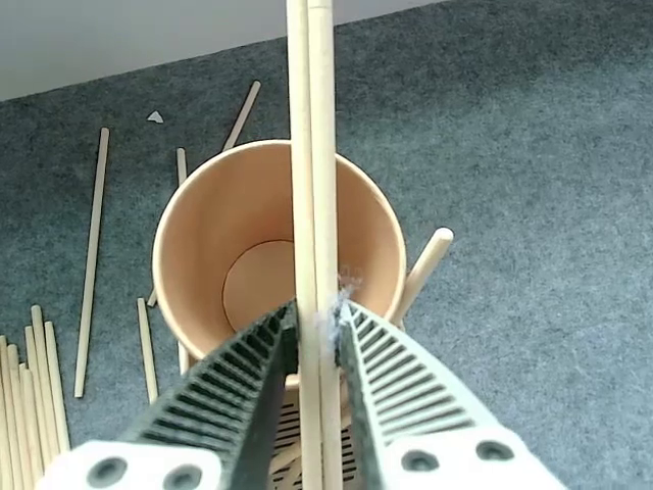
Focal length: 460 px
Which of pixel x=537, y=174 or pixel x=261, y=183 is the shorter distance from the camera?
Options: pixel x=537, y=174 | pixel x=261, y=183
pixel x=261, y=183
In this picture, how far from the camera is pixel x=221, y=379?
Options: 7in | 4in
4in
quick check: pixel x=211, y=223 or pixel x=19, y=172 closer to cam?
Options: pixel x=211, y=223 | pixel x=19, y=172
pixel x=211, y=223
